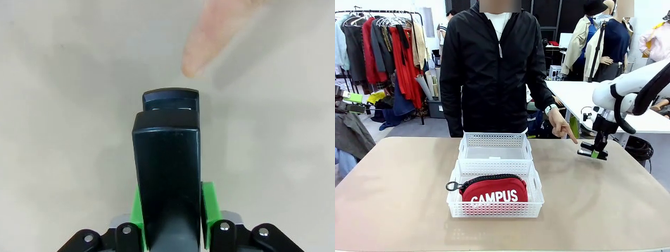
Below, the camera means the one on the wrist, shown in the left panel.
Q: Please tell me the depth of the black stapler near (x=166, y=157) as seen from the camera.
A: It's about 10 cm away.
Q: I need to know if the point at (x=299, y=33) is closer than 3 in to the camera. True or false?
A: False.
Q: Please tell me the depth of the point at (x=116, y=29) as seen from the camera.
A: Roughly 17 cm from the viewpoint.
